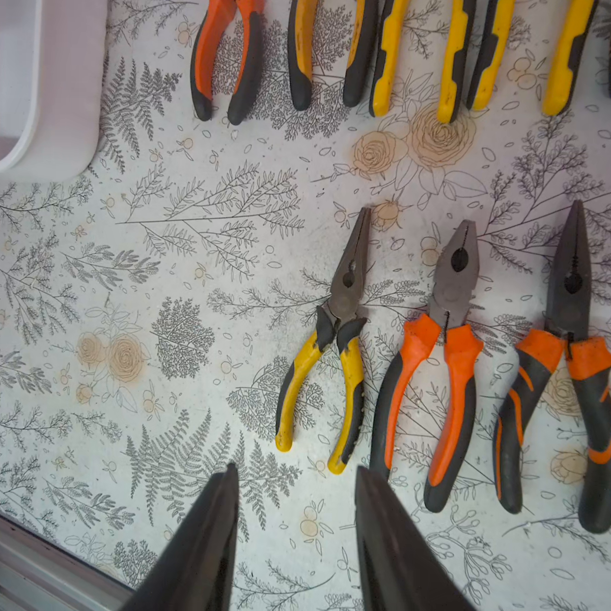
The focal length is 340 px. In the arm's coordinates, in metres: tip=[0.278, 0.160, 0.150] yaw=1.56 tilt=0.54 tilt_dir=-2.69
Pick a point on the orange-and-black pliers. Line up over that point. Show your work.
Orange-and-black pliers: at (202, 62)
Where the gripper would land: (346, 385)
Error right in the image ~ -0.107 m
Error up in the image ~ 0.218 m
Image right, in the arm's axes = (cos(yaw), sin(yaw)) = (cos(1.56), sin(1.56)) = (0.011, 1.000)
Image up, in the arm's axes = (-sin(yaw), cos(yaw)) = (-1.000, 0.011)
Move = error right * image right + error up * image up = -0.107 * (0.011, 1.000) + 0.218 * (-1.000, 0.011) = (-0.219, -0.105) m
Target = tip + move = (0.278, 0.160) + (-0.219, -0.105) = (0.059, 0.055) m
Distance to move = sqrt((-0.219)**2 + (-0.105)**2) = 0.243 m
Lined up before the move (within 0.02 m)? 0.243 >= 0.02, so no
